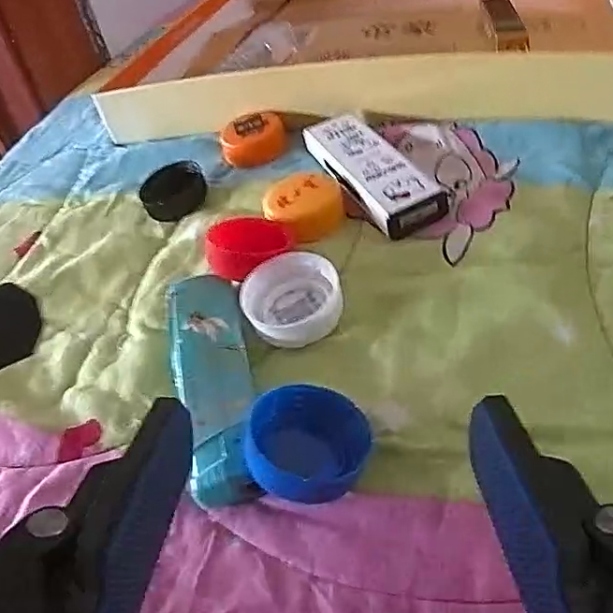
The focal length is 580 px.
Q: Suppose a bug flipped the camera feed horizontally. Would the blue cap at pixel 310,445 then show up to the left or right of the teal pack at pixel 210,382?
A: left
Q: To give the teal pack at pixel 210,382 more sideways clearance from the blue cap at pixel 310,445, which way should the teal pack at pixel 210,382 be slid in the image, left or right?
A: left
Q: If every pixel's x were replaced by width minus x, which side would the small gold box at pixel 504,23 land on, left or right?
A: left
